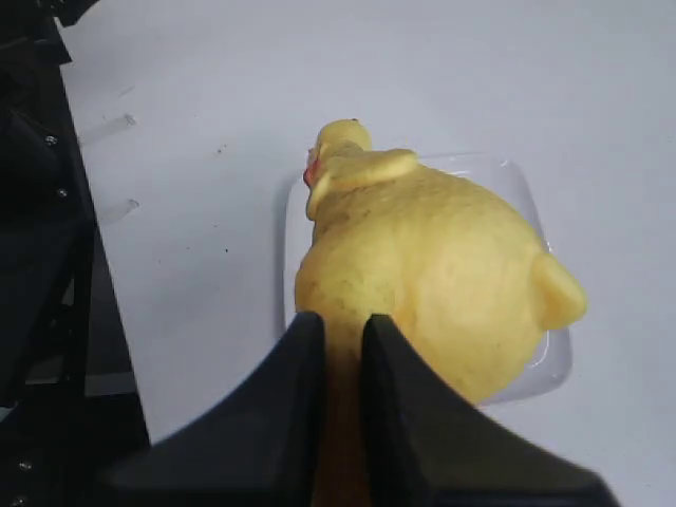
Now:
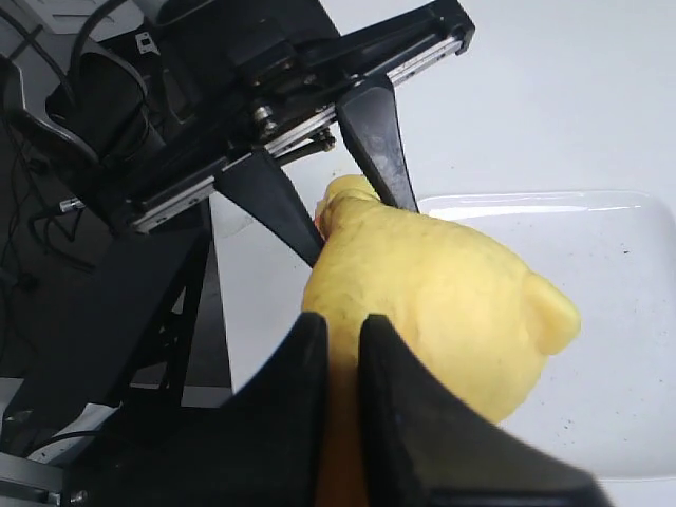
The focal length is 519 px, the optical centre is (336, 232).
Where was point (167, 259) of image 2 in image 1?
[49, 251]
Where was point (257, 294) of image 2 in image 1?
[150, 277]
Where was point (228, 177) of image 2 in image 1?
moved
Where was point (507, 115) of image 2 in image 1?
[379, 84]
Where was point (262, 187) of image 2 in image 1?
moved
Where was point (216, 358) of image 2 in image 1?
[114, 345]
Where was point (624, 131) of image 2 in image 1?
[481, 95]
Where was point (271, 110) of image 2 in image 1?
moved
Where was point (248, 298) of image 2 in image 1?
[142, 282]
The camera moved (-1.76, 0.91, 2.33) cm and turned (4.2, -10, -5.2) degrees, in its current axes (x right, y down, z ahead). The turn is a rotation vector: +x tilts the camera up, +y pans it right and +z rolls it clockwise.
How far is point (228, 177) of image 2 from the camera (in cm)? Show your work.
Match in image 1: it moved, so can't triangulate
Estimated depth ≈ 21.2 cm
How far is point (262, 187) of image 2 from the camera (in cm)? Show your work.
Match in image 1: it moved, so can't triangulate
Estimated depth ≈ 21.2 cm
